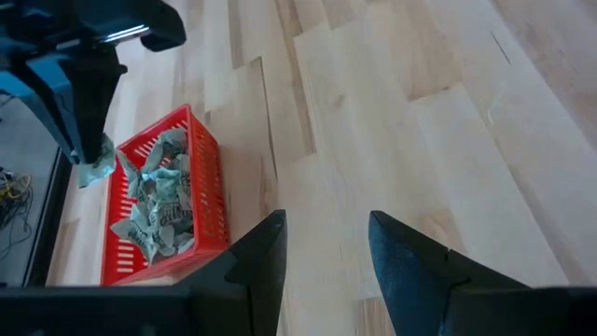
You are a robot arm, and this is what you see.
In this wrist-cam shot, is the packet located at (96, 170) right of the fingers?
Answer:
No
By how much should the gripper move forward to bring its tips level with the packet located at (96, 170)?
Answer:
About 4.3 in
